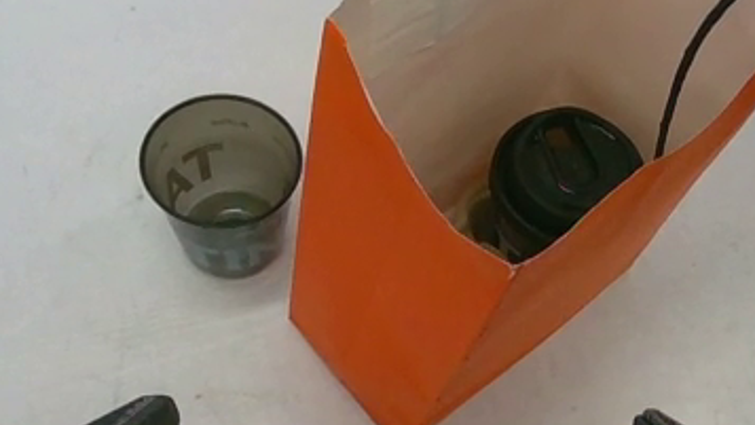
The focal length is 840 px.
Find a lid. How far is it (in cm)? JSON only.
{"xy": [565, 157], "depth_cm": 45.8}
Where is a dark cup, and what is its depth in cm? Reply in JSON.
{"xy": [223, 153], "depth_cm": 50.4}
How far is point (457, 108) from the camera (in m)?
0.423
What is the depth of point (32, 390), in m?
0.484
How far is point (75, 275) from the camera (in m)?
0.516
